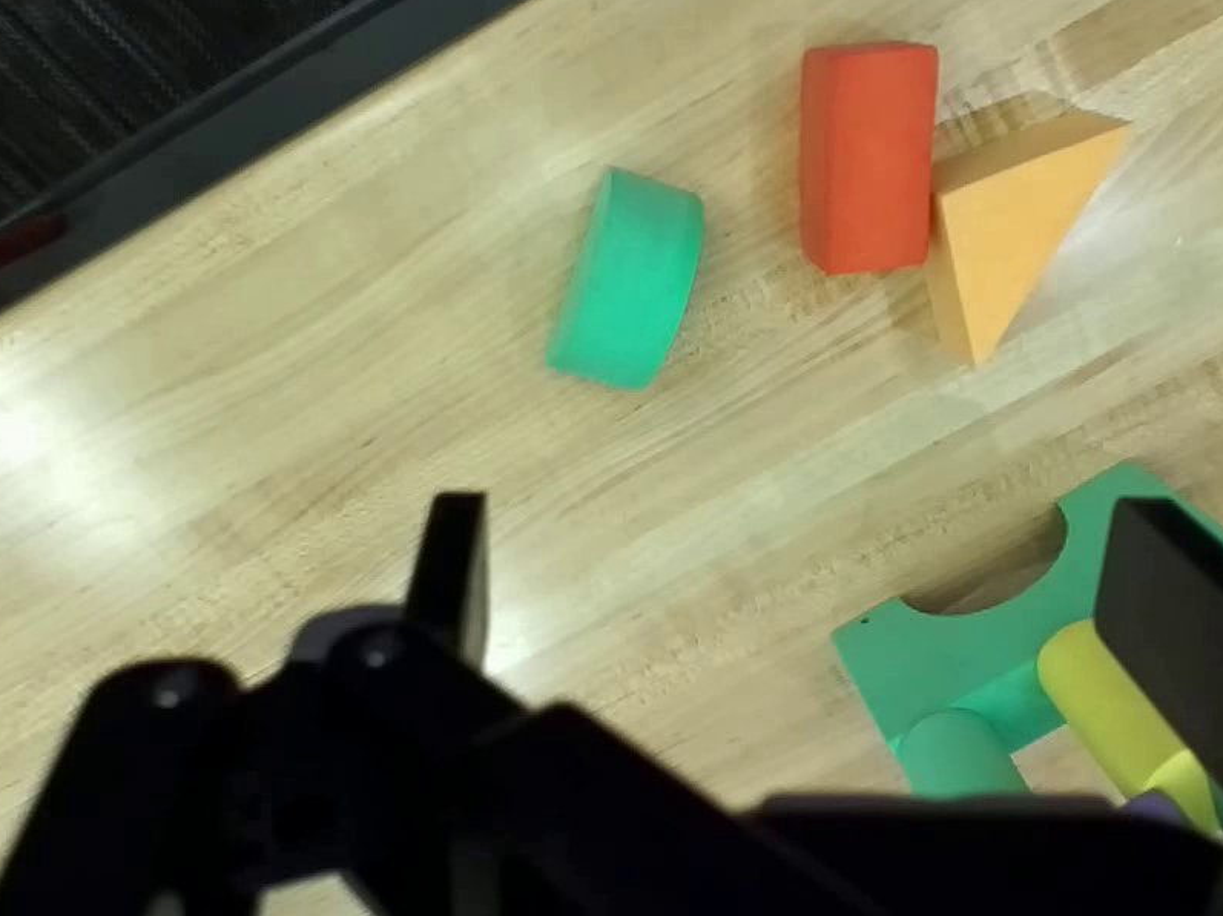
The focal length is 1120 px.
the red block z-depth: 38.5 centimeters.
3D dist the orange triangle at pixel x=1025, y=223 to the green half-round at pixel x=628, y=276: 14.4 centimeters.
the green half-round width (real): 4.4 centimeters.
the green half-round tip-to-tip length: 7.7 centimeters.
